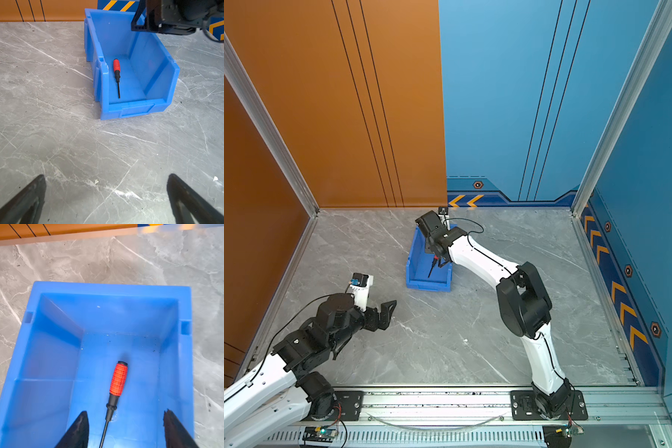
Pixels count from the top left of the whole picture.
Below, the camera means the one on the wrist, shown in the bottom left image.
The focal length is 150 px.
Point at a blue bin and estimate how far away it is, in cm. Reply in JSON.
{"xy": [112, 287], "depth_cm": 14.3}
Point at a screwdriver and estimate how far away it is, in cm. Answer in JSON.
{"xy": [117, 382], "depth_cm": 20.9}
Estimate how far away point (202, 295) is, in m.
0.25
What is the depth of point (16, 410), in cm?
14.0
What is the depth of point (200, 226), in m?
0.29
